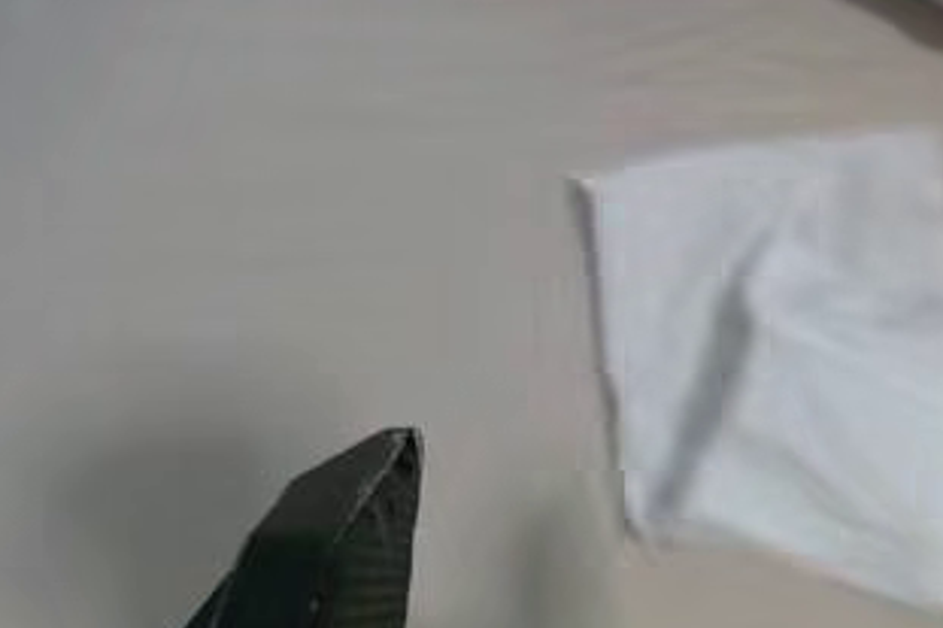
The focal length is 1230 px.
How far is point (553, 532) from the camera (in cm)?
29.9
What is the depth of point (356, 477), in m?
0.100
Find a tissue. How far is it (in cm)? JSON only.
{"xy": [823, 371], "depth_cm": 29.2}
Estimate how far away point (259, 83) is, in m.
0.356
